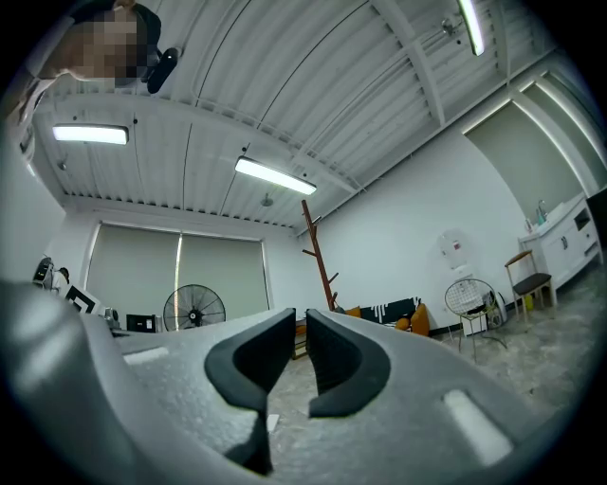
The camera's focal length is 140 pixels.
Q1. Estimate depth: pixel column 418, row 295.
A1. around 5.4 ft

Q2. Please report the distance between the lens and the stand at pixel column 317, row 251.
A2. around 2.8 ft

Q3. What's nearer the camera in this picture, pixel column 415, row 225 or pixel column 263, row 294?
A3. pixel column 415, row 225

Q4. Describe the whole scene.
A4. A wide fisheye view looks past a gripper with dark jaws into a room with white walls and a corrugated ceiling with bright tube lights. There are covered windows, fans, a wooden coat rack, some chairs and a white cabinet around the room. A person wearing a dark cap leans in at the top left, with their face blurred out.

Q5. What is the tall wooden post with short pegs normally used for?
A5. Hanging coats and hats

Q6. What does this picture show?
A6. It shows a fisheye view from a gripper of a bright, white-walled room with some furniture and fans, and a person at the upper left.

